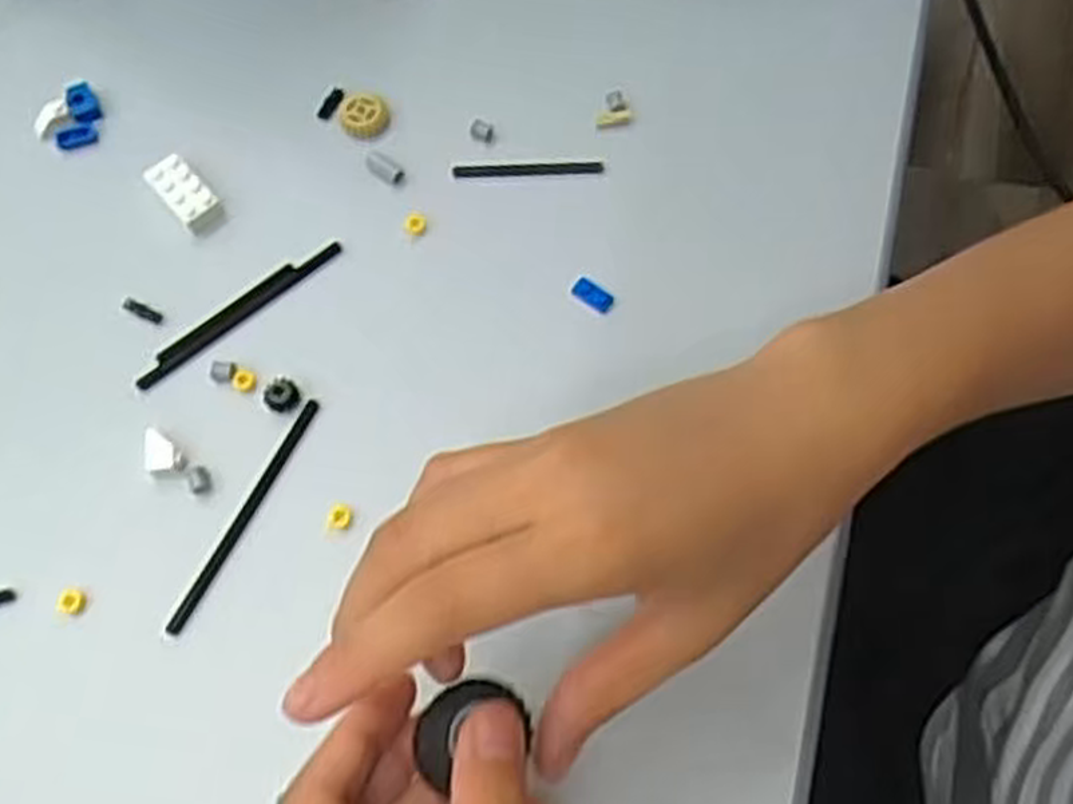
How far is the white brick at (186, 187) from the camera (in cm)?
43.1
